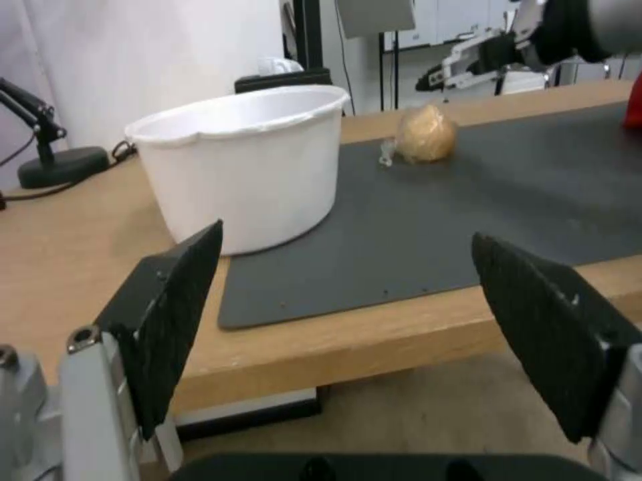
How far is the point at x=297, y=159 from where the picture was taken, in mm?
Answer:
282
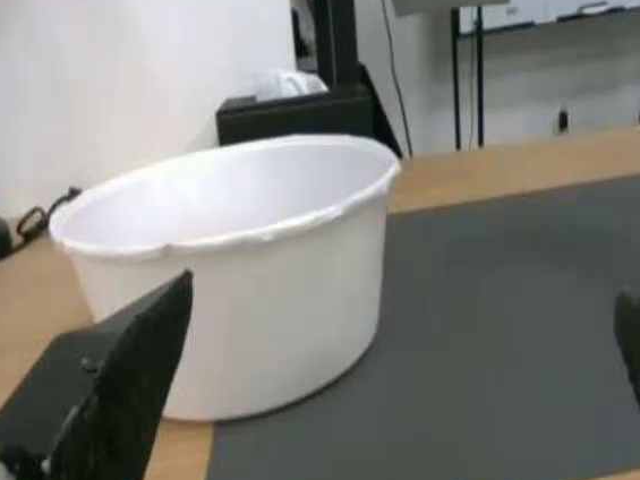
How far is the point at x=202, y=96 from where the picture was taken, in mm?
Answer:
840
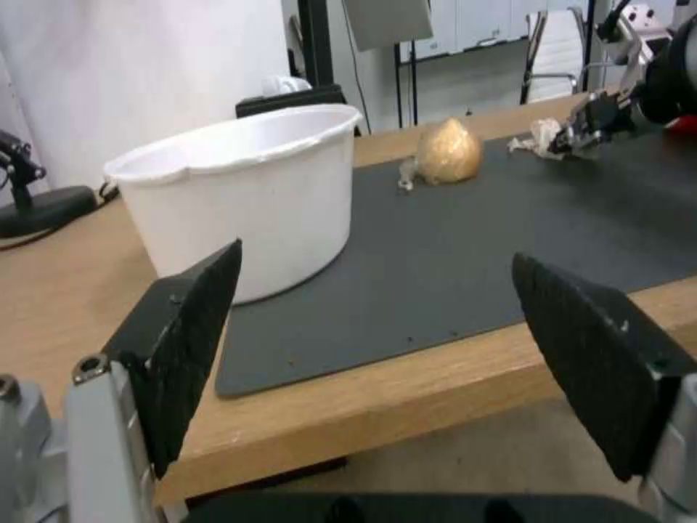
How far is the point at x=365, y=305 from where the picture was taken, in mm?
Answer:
266
